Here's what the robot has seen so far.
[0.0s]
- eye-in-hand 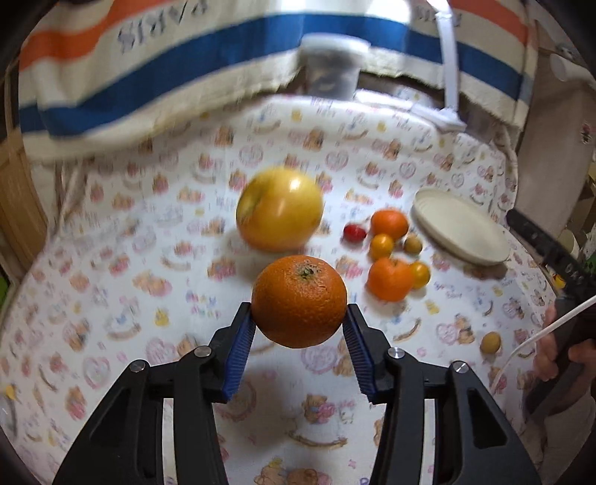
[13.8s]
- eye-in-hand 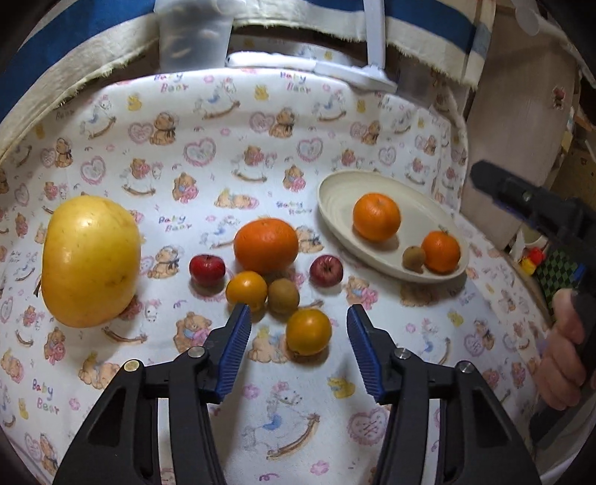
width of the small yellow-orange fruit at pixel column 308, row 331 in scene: 3 cm.
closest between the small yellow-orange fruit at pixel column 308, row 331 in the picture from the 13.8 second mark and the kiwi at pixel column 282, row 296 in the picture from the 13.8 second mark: The small yellow-orange fruit.
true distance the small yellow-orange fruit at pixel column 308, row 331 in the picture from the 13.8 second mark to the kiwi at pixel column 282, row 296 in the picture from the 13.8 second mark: 3 cm.
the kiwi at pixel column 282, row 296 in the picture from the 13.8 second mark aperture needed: 2 cm.
